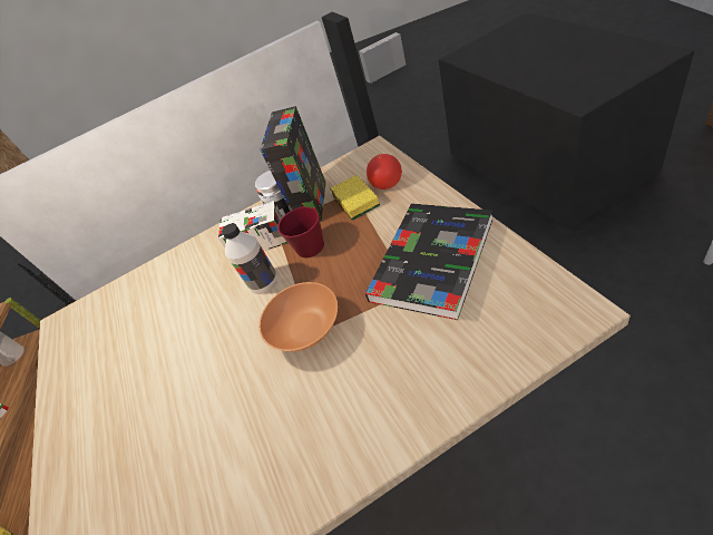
Query: When you look at this picture and think about how far things are from the camera, which would you say is nearer, the sponge at (354, 197) or the book at (431, 260)? Answer in a sentence.
Result: Between the sponge at (354, 197) and the book at (431, 260), the one more in the foreground is the book.
Query: When you look at this picture and think about how far things are from the camera, which would you say is nearer, the bowl at (299, 317) or the point at (144, 132)? Answer in a sentence.
Result: Between the bowl at (299, 317) and the point at (144, 132), the one more in the foreground is the bowl at (299, 317).
Query: When you look at this picture and think about how far things are from the camera, which would you say is nearer, the point at (488, 205) or the point at (442, 269)? Answer in a sentence.
Result: Between the point at (488, 205) and the point at (442, 269), the one more in the foreground is the point at (442, 269).
Query: When you look at this picture and think about how far things are from the camera, which would you say is nearer, the point at (452, 258) or the point at (360, 80)? Answer in a sentence.
Result: Between the point at (452, 258) and the point at (360, 80), the one more in the foreground is the point at (452, 258).
Query: is the camera less than 0.6 m away from the box at (293, 161)
Reply YES or NO.
Result: NO
Query: What's the depth of the point at (271, 321) in this frame? Answer in a sentence.
Result: The distance between the lens and the point at (271, 321) is 0.816 m.
